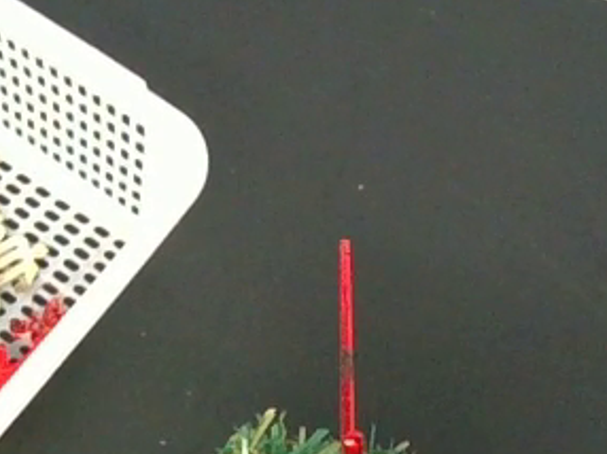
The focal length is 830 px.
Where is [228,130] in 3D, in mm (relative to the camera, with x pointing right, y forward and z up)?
(-50, 570, 65)

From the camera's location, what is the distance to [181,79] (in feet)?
1.922

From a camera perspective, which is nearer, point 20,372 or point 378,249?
point 20,372

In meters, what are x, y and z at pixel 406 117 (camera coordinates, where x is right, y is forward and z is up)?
(0.072, 0.583, 0.075)

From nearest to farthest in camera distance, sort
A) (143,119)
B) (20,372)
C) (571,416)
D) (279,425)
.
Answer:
(279,425)
(20,372)
(143,119)
(571,416)

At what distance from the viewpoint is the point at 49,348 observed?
38.4 centimetres

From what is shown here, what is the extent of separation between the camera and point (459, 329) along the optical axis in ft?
1.684

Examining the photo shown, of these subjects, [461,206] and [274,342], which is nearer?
[274,342]

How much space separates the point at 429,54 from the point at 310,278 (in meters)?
0.200

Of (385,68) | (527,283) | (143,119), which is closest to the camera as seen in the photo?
(143,119)

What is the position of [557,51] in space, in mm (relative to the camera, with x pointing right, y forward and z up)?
(188, 619, 129)

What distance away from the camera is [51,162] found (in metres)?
0.530

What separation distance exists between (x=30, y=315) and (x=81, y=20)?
227mm

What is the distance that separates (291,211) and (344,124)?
7.8 cm

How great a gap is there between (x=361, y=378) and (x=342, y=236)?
9.6 centimetres

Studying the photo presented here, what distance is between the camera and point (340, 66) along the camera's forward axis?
0.599m

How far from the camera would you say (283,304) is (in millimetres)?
515

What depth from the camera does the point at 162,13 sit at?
2.005 ft

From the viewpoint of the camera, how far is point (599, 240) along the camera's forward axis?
54.8 centimetres

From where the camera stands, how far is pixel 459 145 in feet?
1.890

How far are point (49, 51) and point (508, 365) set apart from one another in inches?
12.73

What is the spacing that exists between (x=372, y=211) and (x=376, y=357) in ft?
0.331
